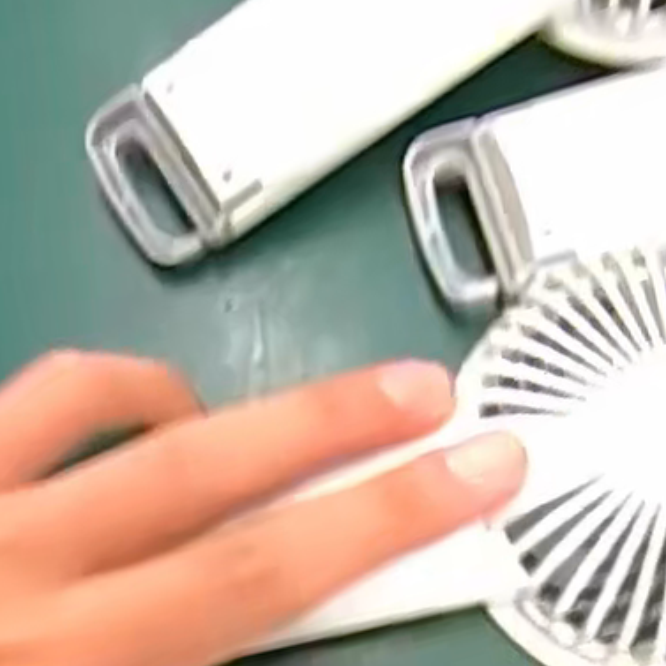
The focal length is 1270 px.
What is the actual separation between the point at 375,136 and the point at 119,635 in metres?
0.120

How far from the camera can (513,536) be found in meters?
0.232

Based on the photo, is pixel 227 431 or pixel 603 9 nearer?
pixel 227 431

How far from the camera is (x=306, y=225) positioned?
0.935 feet

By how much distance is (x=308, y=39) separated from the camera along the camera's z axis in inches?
10.49

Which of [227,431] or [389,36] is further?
[389,36]

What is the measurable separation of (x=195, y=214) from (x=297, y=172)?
0.079ft

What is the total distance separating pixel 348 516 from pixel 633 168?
0.344 feet

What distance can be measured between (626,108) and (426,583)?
0.111 meters

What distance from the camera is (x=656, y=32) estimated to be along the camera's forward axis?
0.273 m

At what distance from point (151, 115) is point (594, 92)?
0.097 meters

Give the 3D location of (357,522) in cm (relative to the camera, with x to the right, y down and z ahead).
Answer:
(0.4, 3.3, 22.0)

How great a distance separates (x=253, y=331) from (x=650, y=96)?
0.330 feet

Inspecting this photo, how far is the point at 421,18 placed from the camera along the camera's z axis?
0.264 m

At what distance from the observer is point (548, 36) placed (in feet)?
0.894

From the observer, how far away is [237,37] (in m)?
0.271

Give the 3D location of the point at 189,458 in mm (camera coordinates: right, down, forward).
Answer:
(-26, 23, 230)

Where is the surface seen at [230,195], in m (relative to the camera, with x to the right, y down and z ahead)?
(-0.022, -0.030, 0.270)

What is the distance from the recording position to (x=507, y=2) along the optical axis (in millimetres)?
263

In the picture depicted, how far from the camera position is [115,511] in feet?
0.739
